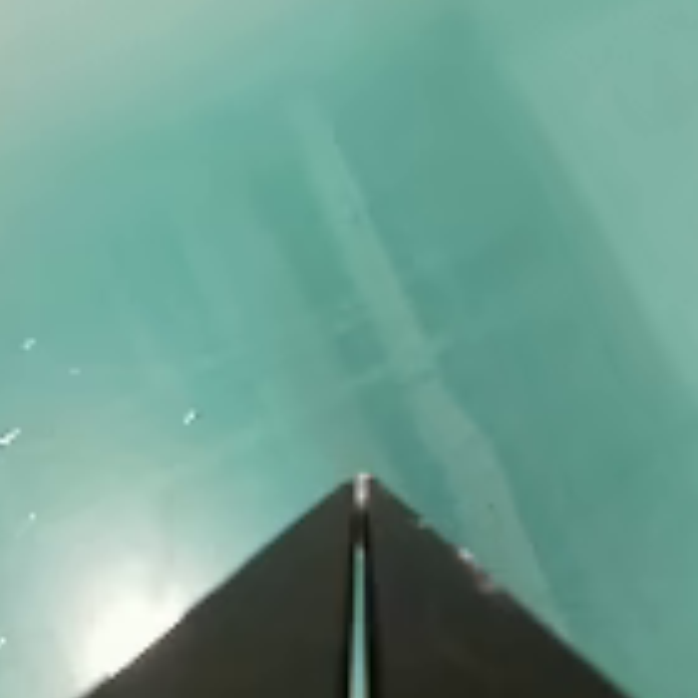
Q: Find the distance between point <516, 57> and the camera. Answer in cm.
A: approx. 52.5 cm
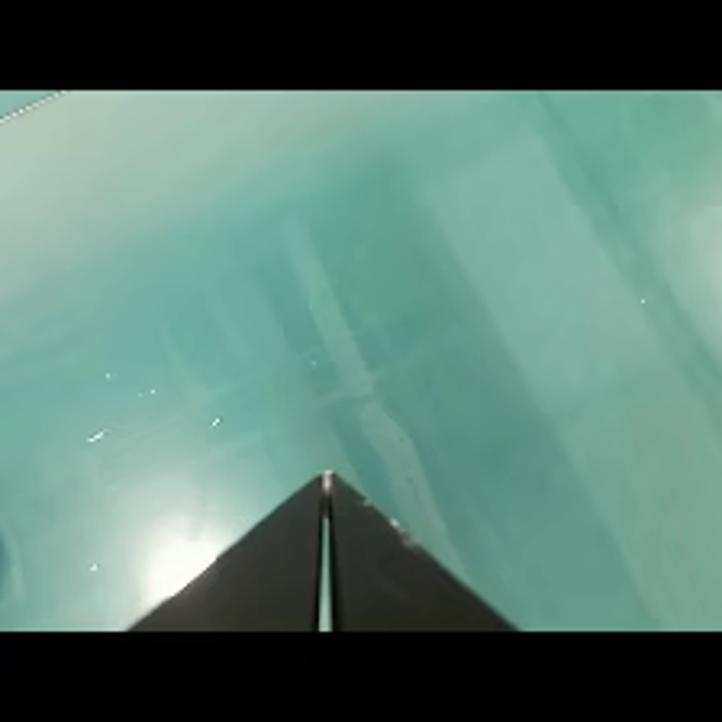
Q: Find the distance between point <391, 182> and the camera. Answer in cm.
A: approx. 52.8 cm
